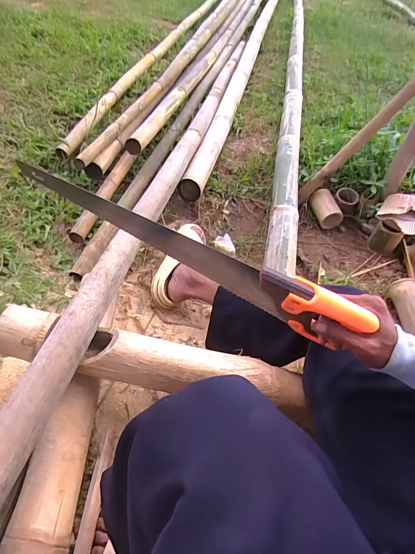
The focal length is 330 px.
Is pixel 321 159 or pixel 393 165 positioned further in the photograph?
pixel 321 159

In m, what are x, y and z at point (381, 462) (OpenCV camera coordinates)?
(0.216, 0.230, 0.404)

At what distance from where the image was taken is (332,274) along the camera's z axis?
944 mm

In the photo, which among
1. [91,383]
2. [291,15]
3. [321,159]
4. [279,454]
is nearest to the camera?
[279,454]

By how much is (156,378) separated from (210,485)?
39.8cm

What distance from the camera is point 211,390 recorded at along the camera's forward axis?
228 mm

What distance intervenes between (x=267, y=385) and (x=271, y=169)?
2.824 feet

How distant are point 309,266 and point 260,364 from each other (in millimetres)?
445

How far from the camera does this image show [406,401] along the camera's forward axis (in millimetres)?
433

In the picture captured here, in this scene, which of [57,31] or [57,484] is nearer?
[57,484]

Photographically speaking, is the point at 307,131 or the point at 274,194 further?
the point at 307,131

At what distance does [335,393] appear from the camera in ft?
1.648

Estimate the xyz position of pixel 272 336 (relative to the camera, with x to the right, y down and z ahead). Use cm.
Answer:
(14.4, 13.3, 72.3)

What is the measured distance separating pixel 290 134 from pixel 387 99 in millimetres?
707

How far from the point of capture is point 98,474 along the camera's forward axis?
0.531 meters

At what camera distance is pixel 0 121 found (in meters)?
1.237

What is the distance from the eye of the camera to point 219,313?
2.416 feet

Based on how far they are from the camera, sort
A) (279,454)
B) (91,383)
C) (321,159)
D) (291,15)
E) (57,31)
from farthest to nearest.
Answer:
(291,15)
(57,31)
(321,159)
(91,383)
(279,454)

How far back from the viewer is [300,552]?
178 millimetres

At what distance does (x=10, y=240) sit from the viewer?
0.900 meters

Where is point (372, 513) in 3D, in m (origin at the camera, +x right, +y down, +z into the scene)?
(0.188, 0.269, 0.371)

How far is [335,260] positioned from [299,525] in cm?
92.1

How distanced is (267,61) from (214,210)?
1.206 m
